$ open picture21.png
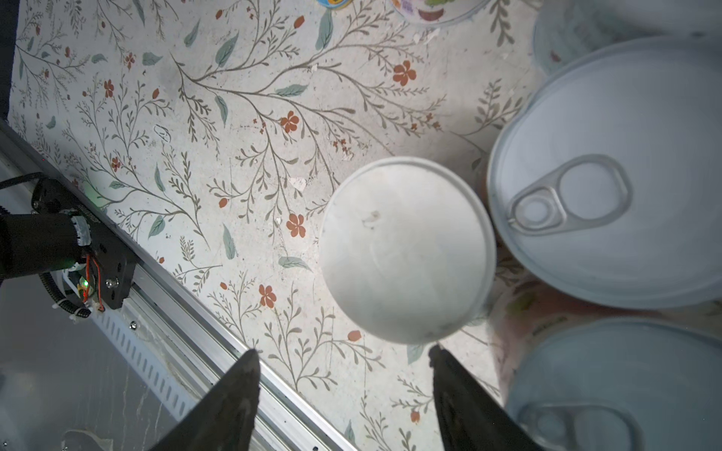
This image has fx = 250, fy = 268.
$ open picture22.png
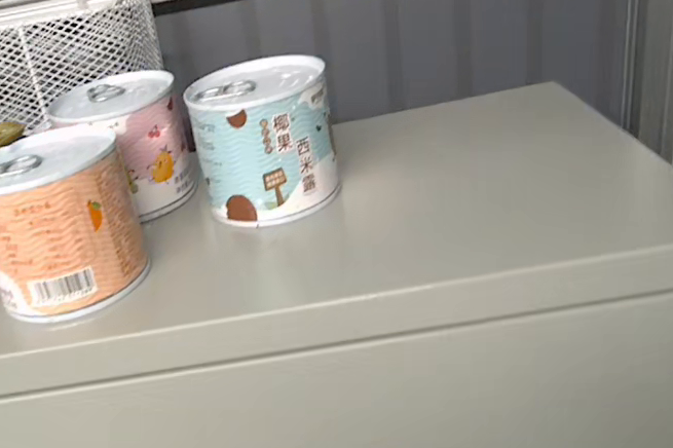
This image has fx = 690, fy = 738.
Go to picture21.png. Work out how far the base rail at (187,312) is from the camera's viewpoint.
253 mm
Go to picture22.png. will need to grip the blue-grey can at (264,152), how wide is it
69 mm
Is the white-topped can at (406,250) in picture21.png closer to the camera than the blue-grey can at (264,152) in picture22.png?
yes
